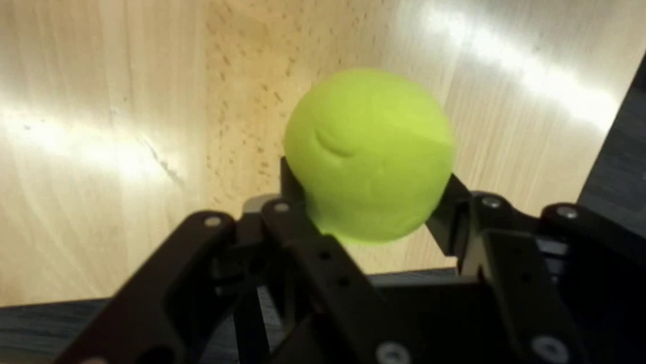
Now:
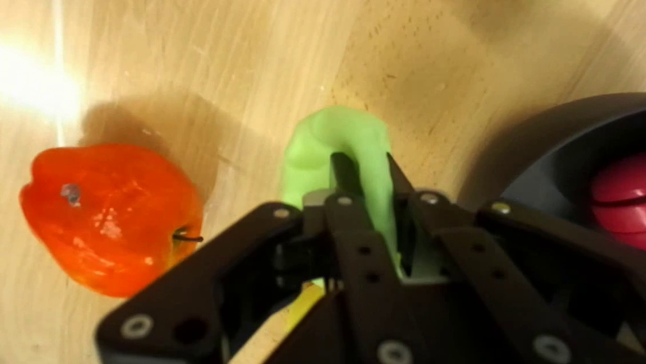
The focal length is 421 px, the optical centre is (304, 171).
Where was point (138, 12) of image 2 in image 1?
out of view
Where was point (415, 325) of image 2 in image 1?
on the gripper
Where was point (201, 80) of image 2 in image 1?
out of view
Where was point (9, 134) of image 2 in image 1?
out of view
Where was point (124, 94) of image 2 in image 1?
out of view
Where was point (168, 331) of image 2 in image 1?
on the gripper
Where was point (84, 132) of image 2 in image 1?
out of view
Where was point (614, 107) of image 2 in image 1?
out of view
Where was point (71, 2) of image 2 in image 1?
out of view
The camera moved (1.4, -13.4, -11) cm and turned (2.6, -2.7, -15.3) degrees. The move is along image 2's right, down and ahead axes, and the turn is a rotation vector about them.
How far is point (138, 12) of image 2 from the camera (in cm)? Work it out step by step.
In image 1: out of view, so can't triangulate
Estimated depth ≈ 21.1 cm
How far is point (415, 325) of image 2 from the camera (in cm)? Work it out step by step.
In image 1: it moves with the camera, so can't triangulate
Estimated depth ≈ 7.2 cm
